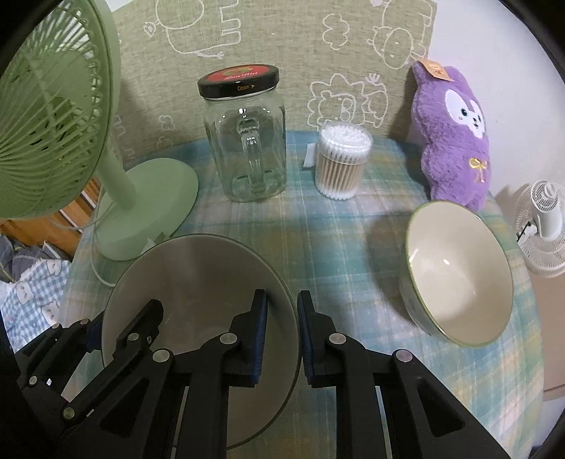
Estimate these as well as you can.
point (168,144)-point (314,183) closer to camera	point (314,183)
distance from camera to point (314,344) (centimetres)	7.6
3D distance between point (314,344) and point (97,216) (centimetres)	31.4
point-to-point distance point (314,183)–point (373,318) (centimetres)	16.9
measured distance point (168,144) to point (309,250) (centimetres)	29.1
